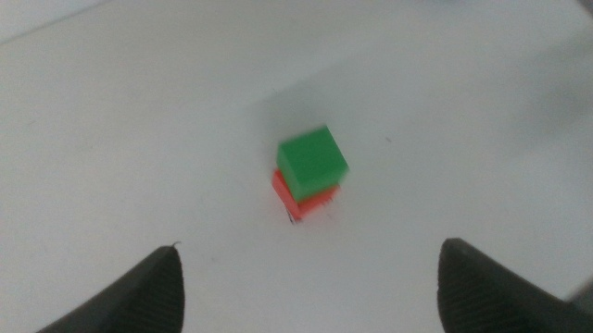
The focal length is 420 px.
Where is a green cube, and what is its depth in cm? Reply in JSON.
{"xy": [311, 161], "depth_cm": 36.8}
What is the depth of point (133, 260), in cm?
44.2
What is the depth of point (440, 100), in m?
0.536
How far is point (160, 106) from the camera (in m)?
0.509
